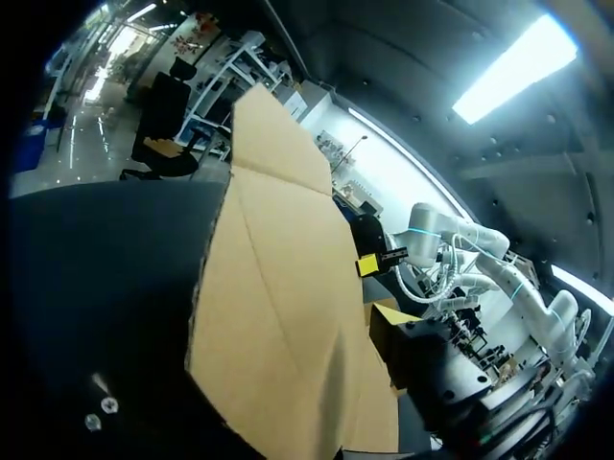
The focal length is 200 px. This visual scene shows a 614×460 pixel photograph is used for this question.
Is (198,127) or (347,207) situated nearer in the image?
(198,127)

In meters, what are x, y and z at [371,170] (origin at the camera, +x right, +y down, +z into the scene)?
(1.318, -1.585, 4.474)

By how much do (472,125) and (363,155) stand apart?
2.694m

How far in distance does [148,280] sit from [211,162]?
3218mm

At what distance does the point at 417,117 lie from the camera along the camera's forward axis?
11.280 ft

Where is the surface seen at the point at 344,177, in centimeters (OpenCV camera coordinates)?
(68.1, -140.1, 460.2)

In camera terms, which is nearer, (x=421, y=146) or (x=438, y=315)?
(x=438, y=315)

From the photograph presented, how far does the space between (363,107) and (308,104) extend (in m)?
1.233

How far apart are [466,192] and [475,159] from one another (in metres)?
1.035

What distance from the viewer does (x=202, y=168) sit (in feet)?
7.751

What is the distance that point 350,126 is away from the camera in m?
4.378

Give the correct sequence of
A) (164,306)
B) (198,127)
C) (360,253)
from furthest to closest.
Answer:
(198,127) → (360,253) → (164,306)

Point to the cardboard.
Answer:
[278, 308]

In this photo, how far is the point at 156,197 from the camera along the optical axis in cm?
26.2

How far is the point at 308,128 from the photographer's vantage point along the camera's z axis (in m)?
4.425

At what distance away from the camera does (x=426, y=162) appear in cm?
378.6

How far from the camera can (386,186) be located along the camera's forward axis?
448.4cm

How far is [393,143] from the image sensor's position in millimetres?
4023
